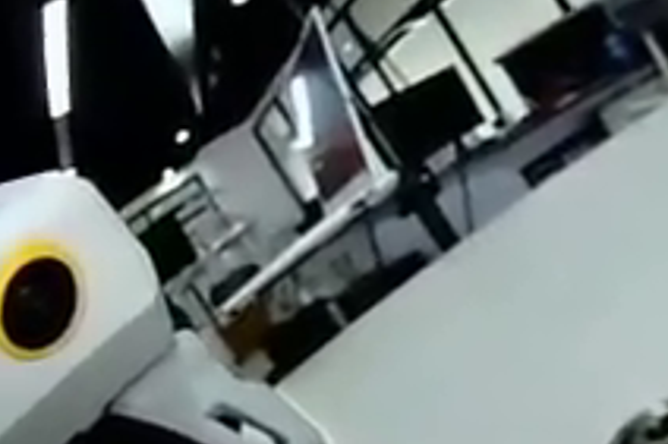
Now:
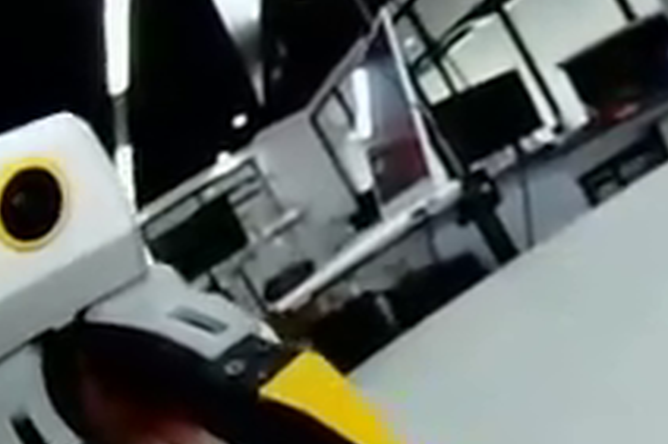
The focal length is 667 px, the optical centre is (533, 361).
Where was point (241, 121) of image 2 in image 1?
[183, 137]
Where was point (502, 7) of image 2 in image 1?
[438, 6]
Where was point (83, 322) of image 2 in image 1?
moved
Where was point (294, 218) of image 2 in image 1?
[241, 231]
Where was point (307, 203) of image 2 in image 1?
[253, 216]
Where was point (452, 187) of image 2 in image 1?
[390, 177]
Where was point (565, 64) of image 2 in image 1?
[503, 59]
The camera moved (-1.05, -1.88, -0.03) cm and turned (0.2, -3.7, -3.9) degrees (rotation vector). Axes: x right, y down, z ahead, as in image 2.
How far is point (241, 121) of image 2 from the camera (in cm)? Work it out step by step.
In image 1: (183, 137)
Lens distortion: too large to triangulate
Estimated depth ≈ 443.4 cm
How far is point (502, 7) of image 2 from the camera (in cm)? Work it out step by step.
In image 1: (438, 6)
Lens distortion: too large to triangulate
Estimated depth ≈ 380.9 cm
